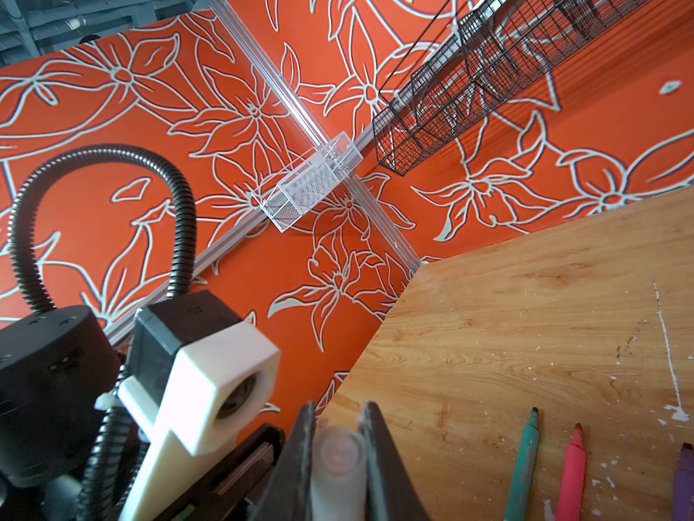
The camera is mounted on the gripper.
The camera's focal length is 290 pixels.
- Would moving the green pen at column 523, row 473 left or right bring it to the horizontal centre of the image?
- Left.
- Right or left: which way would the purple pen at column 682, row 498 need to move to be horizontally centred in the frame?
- Left.
